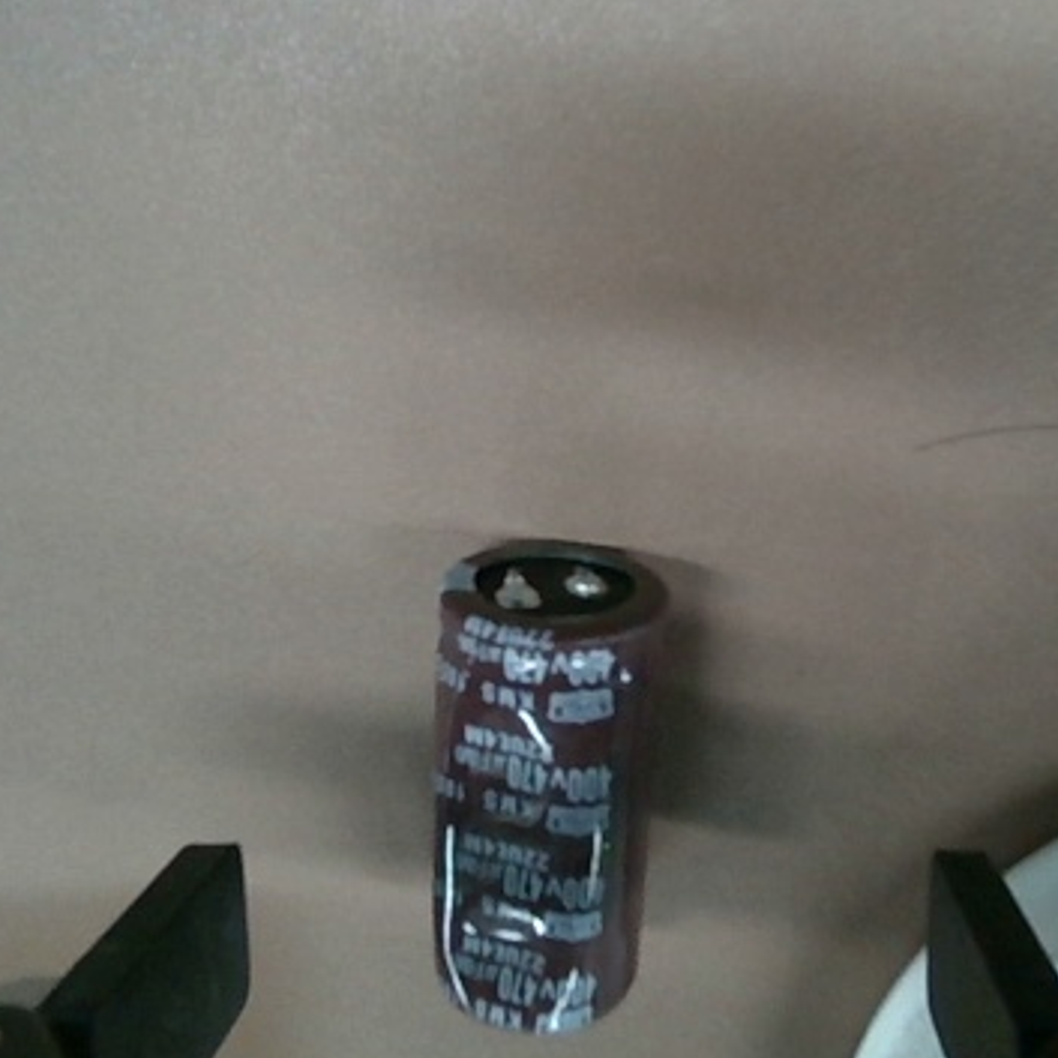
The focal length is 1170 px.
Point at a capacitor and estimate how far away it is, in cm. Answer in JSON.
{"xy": [552, 624], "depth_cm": 14.3}
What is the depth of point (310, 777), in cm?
18.1
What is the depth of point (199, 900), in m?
0.14
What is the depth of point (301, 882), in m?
0.19
